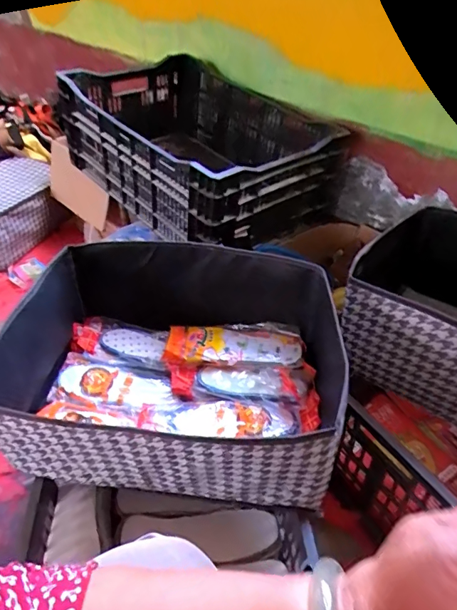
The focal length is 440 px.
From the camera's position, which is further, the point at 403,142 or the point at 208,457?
the point at 403,142

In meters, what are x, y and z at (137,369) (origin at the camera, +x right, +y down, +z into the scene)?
(-0.150, 0.106, 0.731)

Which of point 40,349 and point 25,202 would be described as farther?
point 25,202

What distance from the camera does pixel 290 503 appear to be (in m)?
0.532

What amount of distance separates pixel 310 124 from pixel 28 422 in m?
0.929

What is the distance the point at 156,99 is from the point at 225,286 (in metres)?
0.774

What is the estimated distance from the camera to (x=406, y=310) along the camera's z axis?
0.605 m

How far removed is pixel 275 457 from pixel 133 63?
3.954 feet

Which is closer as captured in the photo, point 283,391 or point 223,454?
point 223,454

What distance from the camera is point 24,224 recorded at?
1.405 metres

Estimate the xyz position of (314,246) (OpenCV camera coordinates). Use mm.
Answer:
(213, -143, 1091)

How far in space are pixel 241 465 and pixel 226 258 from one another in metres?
0.337

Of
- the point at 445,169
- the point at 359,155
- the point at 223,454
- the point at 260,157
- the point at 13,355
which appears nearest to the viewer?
the point at 223,454

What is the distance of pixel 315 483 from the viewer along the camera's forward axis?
497 mm

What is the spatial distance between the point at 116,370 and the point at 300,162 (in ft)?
1.864

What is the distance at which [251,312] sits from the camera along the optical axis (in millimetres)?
756

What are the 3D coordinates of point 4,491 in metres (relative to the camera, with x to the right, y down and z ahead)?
(-0.431, 0.358, 0.854)

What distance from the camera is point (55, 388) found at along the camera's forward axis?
0.674 meters

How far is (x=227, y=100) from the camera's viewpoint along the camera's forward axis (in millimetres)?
1210

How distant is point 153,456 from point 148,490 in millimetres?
127

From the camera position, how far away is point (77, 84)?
1.031 metres

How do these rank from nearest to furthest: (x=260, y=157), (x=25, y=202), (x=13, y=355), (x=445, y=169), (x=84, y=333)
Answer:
(x=13, y=355) → (x=84, y=333) → (x=445, y=169) → (x=260, y=157) → (x=25, y=202)

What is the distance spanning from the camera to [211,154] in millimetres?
1305
